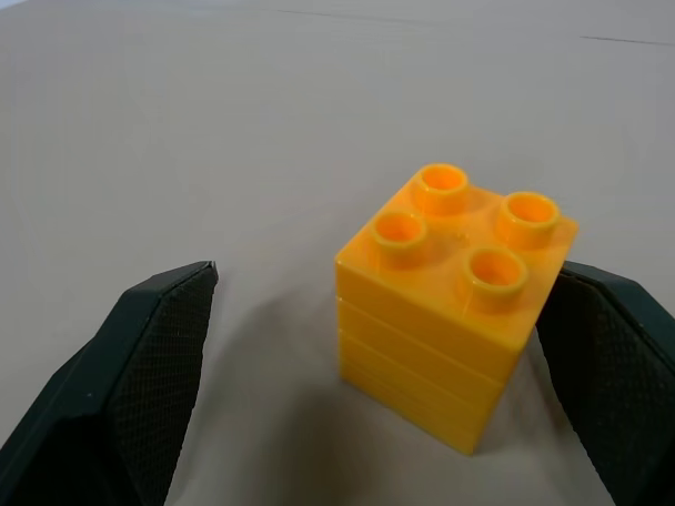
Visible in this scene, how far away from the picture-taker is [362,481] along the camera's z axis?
8.4 cm

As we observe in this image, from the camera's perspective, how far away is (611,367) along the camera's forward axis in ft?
0.229

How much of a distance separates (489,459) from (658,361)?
3.9 cm

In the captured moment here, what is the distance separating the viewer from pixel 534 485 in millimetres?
81

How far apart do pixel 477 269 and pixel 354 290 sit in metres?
0.021

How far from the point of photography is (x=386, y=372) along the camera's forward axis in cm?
8.7

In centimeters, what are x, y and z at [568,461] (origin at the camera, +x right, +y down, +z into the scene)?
(4.5, 4.1, 8.5)

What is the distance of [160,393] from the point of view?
0.067 metres

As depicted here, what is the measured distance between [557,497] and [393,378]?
0.036 meters

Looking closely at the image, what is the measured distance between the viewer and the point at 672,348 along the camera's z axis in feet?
0.200

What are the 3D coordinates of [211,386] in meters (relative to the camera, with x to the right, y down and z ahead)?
(-0.028, 0.030, 0.097)

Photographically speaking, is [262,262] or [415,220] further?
[262,262]

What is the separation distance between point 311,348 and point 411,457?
1.29 inches

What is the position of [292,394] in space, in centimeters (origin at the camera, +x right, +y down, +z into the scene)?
(-1.0, 3.1, 9.7)

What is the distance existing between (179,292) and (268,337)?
0.112ft

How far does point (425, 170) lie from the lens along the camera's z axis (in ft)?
0.291

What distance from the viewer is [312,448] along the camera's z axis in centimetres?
8.8

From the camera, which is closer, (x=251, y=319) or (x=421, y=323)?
(x=421, y=323)

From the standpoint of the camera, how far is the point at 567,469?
0.084 meters

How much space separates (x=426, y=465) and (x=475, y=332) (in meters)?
0.036
